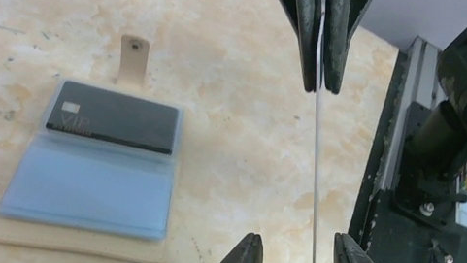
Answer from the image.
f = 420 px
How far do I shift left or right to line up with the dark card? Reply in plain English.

To line the gripper up with the dark card, it needs to move 6 in left.

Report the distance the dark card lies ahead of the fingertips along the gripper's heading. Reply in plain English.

Depth-wise, along the approach, the dark card lies in front of the fingers by 6 in.

